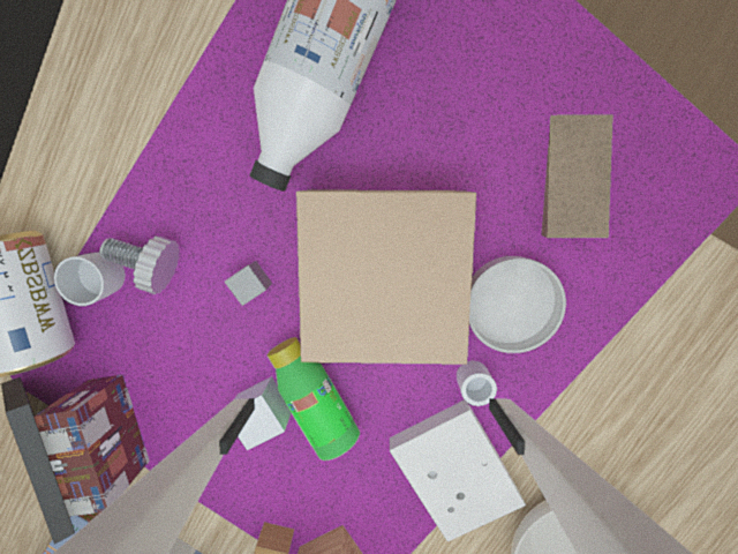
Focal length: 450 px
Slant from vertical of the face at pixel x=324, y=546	0°
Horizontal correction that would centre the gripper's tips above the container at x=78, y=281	250 mm
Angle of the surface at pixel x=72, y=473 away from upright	90°
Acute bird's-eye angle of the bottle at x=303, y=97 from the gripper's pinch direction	65°
